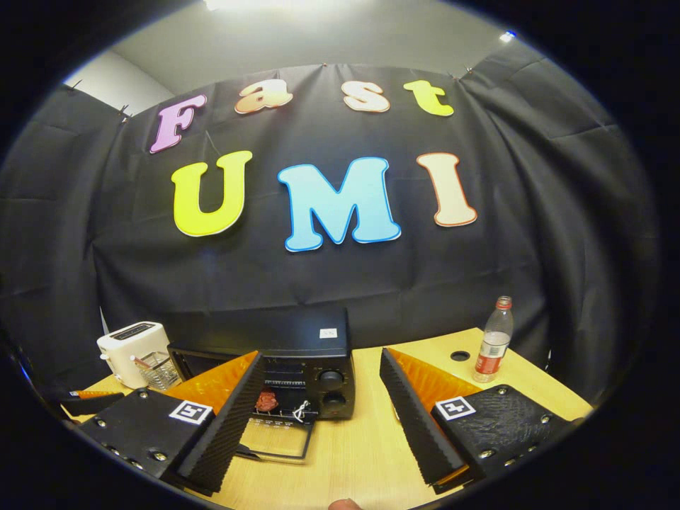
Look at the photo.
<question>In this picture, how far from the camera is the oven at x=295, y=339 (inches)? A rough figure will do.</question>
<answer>13 in.</answer>
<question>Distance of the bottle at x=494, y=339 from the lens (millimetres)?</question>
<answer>344 mm.</answer>
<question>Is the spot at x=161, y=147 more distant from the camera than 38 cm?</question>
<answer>Yes.</answer>
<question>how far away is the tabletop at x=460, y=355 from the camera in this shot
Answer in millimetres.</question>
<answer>483 mm.</answer>
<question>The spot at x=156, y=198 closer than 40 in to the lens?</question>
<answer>Yes.</answer>
